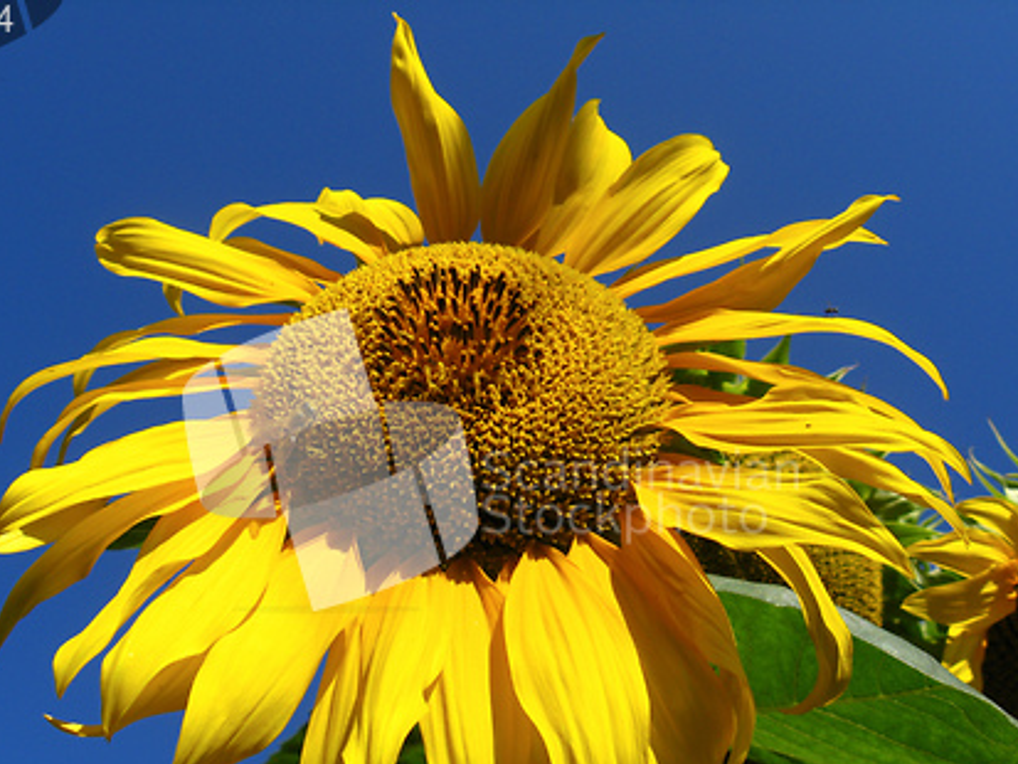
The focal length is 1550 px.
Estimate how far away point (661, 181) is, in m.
0.591
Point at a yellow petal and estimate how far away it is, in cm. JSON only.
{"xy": [464, 733], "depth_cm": 45.1}
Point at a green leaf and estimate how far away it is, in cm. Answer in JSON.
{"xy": [871, 711], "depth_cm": 49.9}
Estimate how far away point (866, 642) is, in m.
0.481
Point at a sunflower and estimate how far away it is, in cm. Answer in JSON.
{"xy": [518, 405], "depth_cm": 50.8}
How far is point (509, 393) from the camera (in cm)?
51.1
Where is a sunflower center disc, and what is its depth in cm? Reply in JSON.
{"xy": [509, 383], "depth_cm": 51.2}
